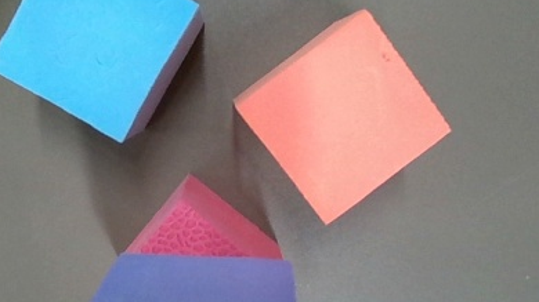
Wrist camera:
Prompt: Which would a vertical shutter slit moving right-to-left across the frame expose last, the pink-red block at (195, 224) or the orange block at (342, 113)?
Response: the pink-red block

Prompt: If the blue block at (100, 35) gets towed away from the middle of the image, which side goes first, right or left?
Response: left

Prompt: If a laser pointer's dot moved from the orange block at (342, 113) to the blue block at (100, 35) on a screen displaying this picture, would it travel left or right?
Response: left

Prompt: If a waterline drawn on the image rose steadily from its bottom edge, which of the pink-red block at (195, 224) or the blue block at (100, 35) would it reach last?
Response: the blue block

